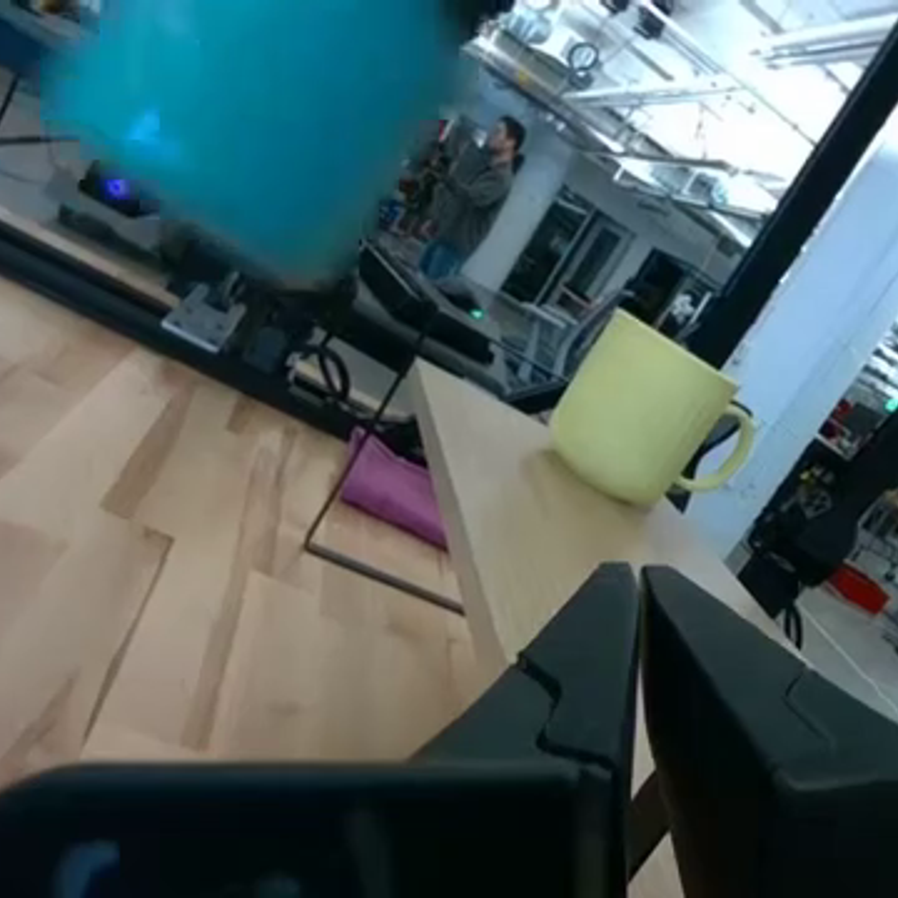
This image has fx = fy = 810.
[request] Along the direction of approach, how far does the yellow mug at (649,410) lie ahead of the tips, in cm? Format: JSON
[reply] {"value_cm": 32.9}
[request] The yellow mug at (649,410): left or right of the hand? Format: JSON
[reply] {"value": "right"}
